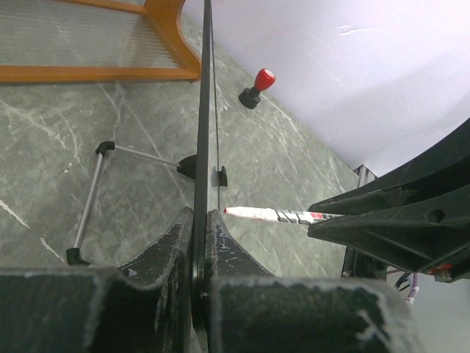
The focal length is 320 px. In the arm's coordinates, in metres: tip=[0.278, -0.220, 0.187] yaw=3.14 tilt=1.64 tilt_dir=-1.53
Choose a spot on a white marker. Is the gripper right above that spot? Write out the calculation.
White marker: pixel (295, 217)
Where the gripper would land: (98, 329)
Offset right in the image ≈ 0.087 m
Offset up in the image ≈ 0.048 m
Image right, in the arm's axes = (cos(yaw), sin(yaw)) = (cos(3.14), sin(3.14)) = (-1.000, 0.002)
Image up, in the arm's axes = (-sin(yaw), cos(yaw)) = (-0.002, -1.000)
Move = offset right * image right + offset up * image up = 0.087 * (-1.000, 0.002) + 0.048 * (-0.002, -1.000) = (-0.087, -0.048) m
Target = tip + move = (0.278, -0.220) + (-0.087, -0.048) = (0.191, -0.268) m
Distance to move = sqrt((-0.087)^2 + (-0.048)^2) = 0.099 m
Lined up (within 0.02 m)? 0.099 >= 0.02, so no
